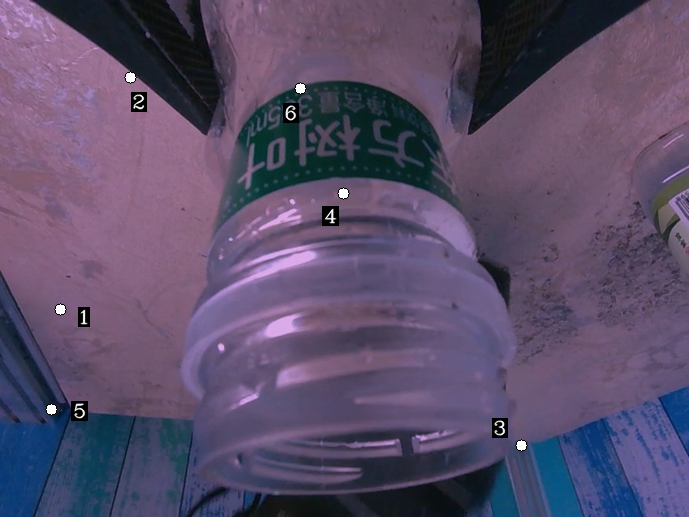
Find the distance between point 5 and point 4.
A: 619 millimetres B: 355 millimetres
A: 619 millimetres
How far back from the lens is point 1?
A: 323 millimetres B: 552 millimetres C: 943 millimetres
A: 323 millimetres
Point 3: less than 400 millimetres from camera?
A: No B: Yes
A: No
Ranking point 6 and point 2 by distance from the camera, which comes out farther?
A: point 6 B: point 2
B: point 2
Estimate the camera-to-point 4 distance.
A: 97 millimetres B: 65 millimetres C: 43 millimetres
B: 65 millimetres
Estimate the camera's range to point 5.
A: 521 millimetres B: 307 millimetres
A: 521 millimetres
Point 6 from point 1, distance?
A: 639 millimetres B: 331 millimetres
B: 331 millimetres
